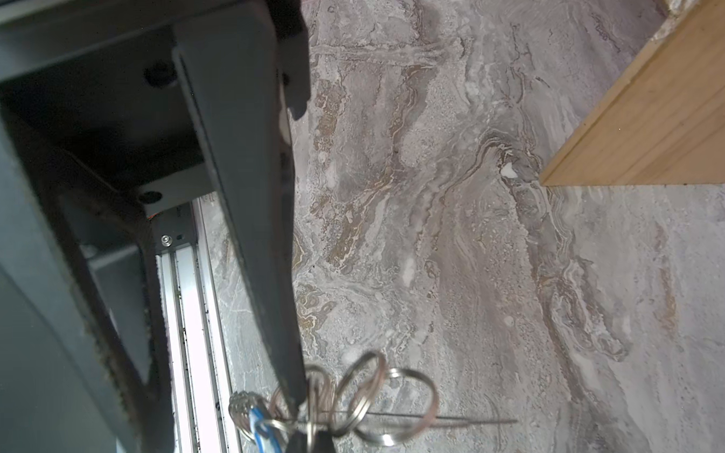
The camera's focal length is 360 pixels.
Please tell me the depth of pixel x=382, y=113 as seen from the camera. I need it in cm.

about 52.2 centimetres

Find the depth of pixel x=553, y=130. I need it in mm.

about 516 millimetres

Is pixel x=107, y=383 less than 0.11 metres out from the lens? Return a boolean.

true

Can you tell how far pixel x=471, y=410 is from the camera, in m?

about 0.376 metres

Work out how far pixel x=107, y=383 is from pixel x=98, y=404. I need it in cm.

about 0.5 centimetres

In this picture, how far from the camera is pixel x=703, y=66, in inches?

about 13.0 inches

